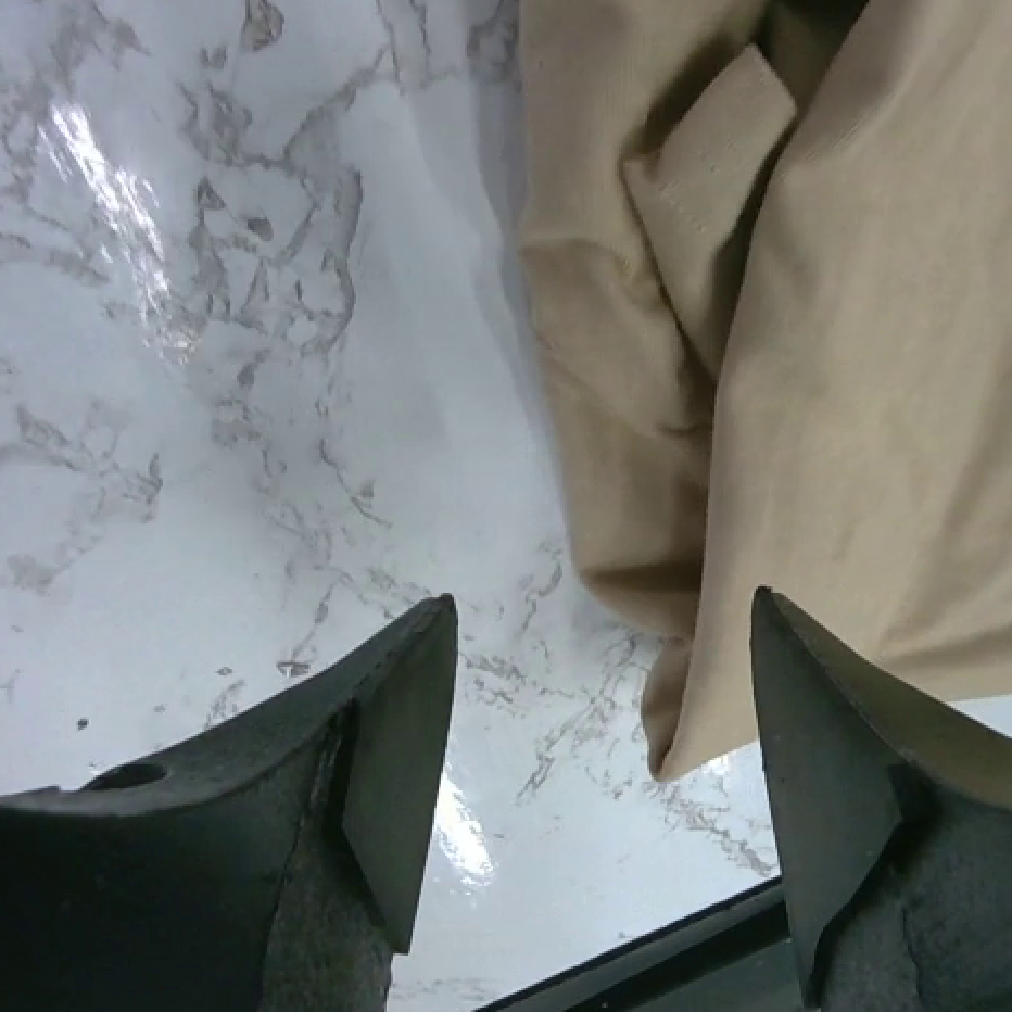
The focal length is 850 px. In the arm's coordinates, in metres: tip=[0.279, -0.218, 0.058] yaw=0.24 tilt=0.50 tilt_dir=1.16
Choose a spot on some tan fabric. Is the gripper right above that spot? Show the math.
Tan fabric: pixel (976, 292)
Spot straight below the gripper: (533, 492)
Offset right in the image ≈ 0.083 m
Offset up in the image ≈ 0.046 m
Image right, in the arm's axes = (cos(yaw), sin(yaw)) = (cos(0.24), sin(0.24)) = (0.971, 0.238)
Image up, in the arm's axes = (-sin(yaw), cos(yaw)) = (-0.238, 0.971)
Move = offset right × image right + offset up × image up = 0.083 × (0.971, 0.238) + 0.046 × (-0.238, 0.971) = (0.070, 0.064) m
New position = tip + move = (0.279, -0.218) + (0.070, 0.064) = (0.349, -0.154) m
Length of the move = √(0.070² + 0.064²) = 0.095 m
Lined up (within 0.02 m)? 0.095 ≥ 0.02, so no
